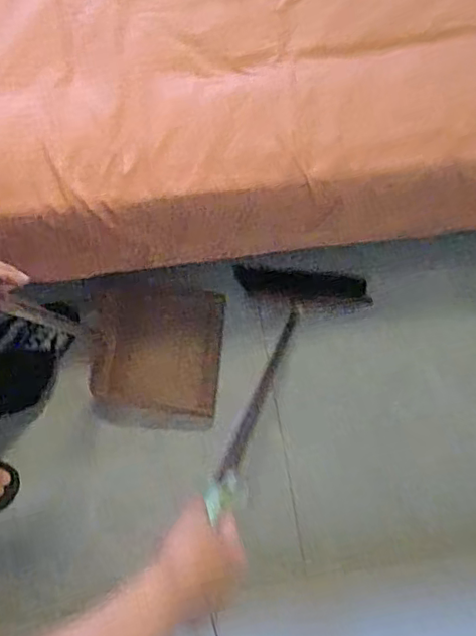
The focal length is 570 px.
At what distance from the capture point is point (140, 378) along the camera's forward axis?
3.908 feet

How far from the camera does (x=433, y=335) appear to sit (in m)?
1.367

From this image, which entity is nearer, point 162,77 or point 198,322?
point 162,77

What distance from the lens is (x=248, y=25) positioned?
805mm

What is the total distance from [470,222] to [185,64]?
631mm

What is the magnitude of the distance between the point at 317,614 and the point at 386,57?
85.2cm

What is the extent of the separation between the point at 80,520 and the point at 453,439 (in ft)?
2.565

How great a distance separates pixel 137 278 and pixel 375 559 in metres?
0.733

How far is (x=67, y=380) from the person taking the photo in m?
1.165

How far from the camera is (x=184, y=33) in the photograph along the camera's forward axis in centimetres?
77.9

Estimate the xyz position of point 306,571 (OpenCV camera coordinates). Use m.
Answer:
(0.117, 0.479, 1.253)

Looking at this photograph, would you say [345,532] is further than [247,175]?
Yes

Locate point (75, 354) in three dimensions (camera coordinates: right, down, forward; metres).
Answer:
(-0.336, 0.070, 1.155)

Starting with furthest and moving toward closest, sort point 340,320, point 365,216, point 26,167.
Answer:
1. point 340,320
2. point 365,216
3. point 26,167

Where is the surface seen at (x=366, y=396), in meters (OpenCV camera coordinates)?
(0.257, 0.151, 1.306)

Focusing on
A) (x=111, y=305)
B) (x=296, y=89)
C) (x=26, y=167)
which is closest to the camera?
(x=26, y=167)

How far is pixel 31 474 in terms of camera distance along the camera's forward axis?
1.193m

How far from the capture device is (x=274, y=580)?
1220 mm

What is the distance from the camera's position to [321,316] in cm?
129.0

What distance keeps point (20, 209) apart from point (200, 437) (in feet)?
2.196

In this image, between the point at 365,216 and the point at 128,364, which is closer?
the point at 365,216

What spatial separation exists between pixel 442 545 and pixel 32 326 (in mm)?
957

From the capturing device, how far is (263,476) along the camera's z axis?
1222mm
